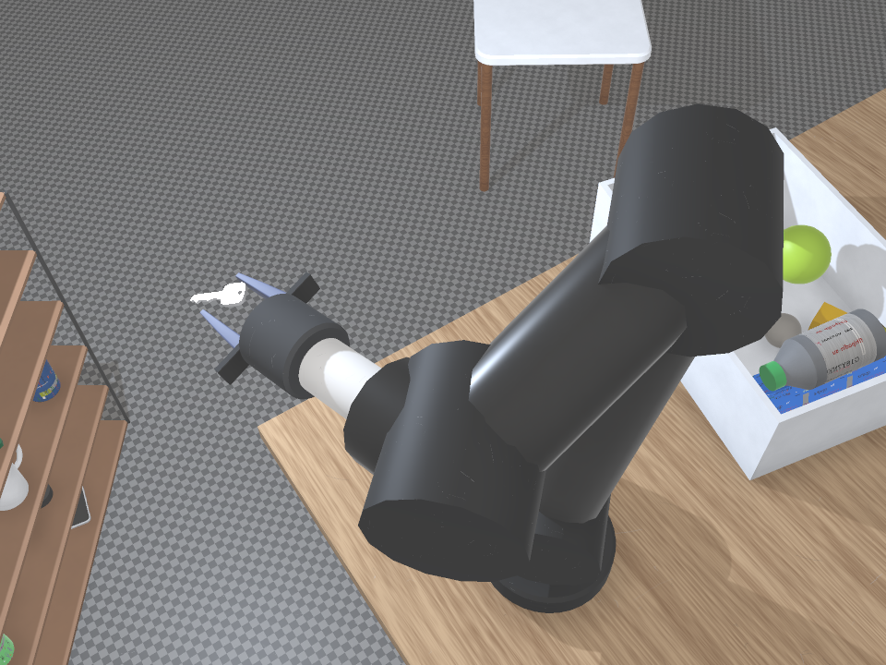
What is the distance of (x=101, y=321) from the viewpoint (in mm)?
2386

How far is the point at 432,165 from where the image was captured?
2723 millimetres

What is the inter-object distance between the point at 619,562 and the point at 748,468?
0.18 metres

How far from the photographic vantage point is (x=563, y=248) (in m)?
2.51

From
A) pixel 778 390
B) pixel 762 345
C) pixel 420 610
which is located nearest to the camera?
pixel 420 610

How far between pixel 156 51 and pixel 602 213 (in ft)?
7.80

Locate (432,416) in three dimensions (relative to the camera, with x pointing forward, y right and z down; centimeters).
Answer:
(56.0, -0.6, 5.1)

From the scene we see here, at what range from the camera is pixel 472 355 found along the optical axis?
1.913 feet

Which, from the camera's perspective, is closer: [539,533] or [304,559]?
[539,533]

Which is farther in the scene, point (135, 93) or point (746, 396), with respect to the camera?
point (135, 93)

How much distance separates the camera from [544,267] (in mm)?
2472

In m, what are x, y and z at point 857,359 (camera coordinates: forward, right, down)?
(0.993, 0.445, 0.029)

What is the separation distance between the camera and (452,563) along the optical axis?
1.912ft

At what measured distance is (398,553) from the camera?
590 mm

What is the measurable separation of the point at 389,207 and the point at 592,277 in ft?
6.91

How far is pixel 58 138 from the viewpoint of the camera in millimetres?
2829

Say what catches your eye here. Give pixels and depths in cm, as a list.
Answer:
- ball (784, 330): 110.2 cm
- bottle (827, 352): 98.4 cm

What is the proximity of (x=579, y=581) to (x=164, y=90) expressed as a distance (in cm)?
252.3
